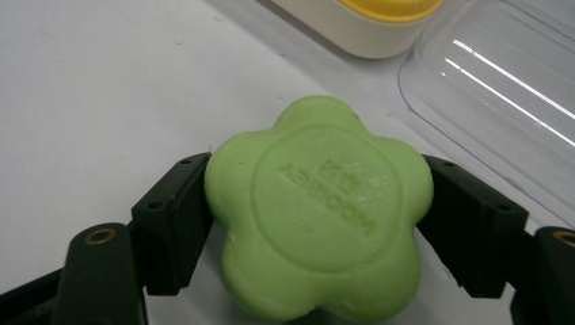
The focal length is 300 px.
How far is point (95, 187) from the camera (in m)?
0.105
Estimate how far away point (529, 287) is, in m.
0.062
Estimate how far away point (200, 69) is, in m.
0.127
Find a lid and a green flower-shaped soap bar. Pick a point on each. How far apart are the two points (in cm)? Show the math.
Lid: pixel (487, 71), depth ≈ 13.6 cm
Green flower-shaped soap bar: pixel (320, 186), depth ≈ 6.5 cm
Difference across the image ≈ 9.9 cm
Depth difference = 13.6 − 6.5 = 7.1 cm
Total distance = √(difference across the image² + depth difference²) = √(9.9² + 7.1²) = 12.2 cm
